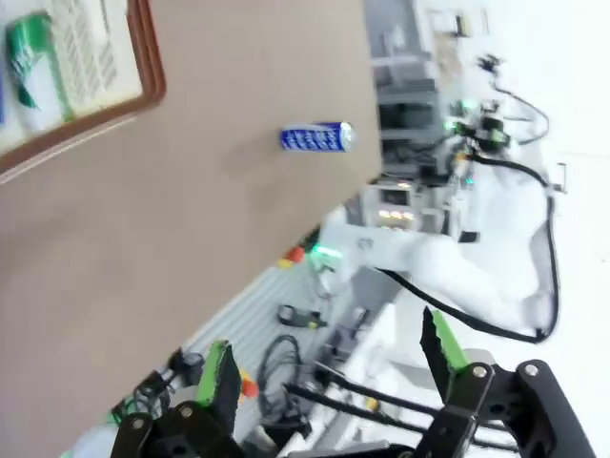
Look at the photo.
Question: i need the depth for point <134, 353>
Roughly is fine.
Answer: 42 centimetres

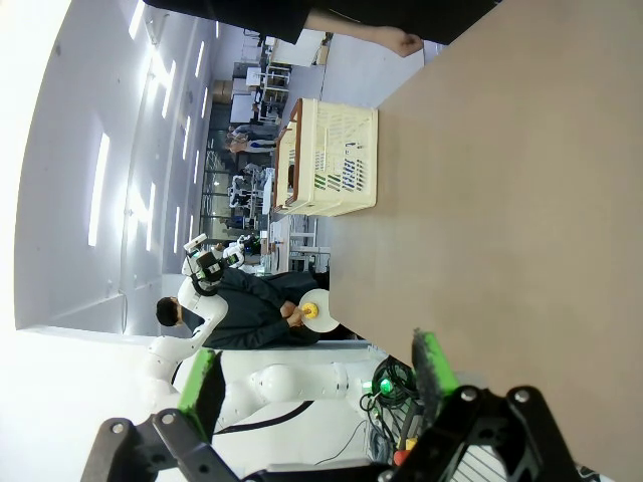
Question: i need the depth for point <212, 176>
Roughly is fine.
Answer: 497 centimetres

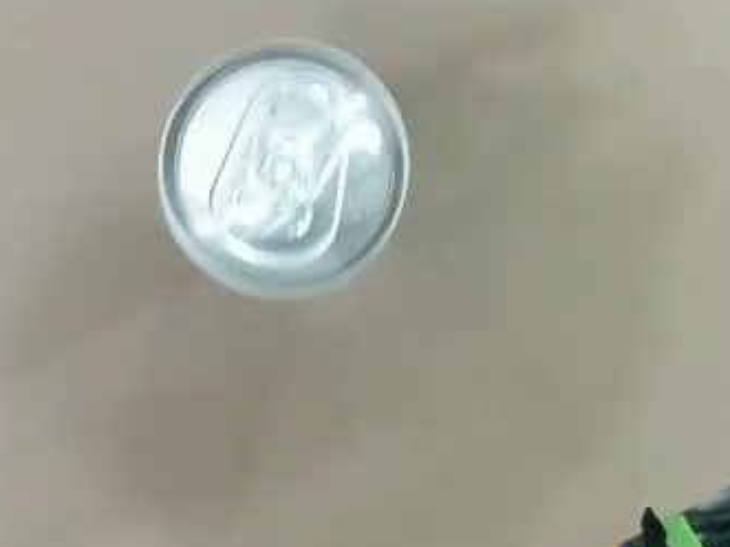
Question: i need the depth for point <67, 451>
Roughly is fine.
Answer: 31 centimetres

